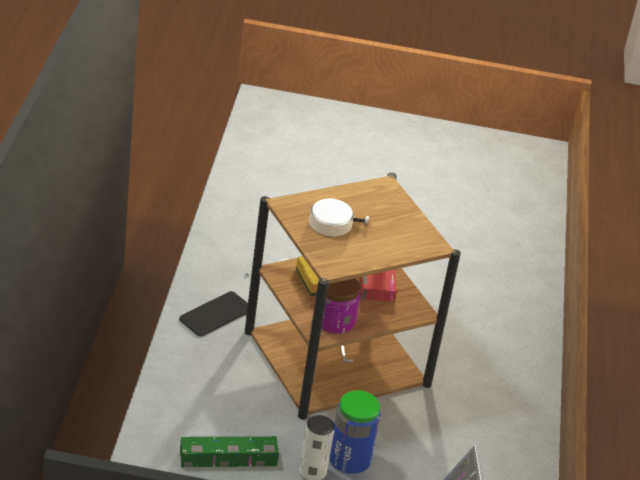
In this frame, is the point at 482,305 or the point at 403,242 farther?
the point at 482,305

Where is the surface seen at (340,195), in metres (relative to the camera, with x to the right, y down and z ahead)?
(0.041, -0.090, 3.208)

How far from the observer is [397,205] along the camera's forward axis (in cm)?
320.4

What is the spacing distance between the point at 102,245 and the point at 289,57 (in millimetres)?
702

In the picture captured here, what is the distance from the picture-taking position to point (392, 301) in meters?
3.23

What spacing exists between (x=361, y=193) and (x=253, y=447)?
0.56m

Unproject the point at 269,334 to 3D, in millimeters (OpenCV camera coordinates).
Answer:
(-107, 201, 3370)

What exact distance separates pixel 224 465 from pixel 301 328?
308mm

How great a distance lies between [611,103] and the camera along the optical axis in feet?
18.50

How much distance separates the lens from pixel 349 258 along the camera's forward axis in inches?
120.01

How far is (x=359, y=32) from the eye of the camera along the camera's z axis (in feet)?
19.09

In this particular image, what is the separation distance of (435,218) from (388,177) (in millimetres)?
533

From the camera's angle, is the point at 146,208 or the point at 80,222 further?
the point at 146,208

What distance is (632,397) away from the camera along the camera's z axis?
4411 millimetres

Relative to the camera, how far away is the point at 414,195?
3852mm

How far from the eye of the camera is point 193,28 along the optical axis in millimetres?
5701

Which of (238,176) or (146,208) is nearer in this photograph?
(238,176)
